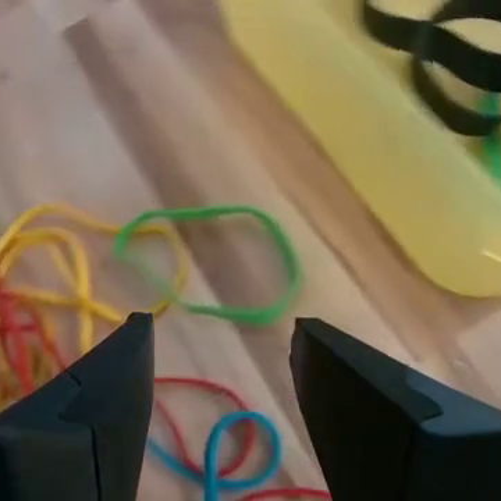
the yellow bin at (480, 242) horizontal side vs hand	Right
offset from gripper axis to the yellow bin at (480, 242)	2.4 inches right / 0.8 inches up
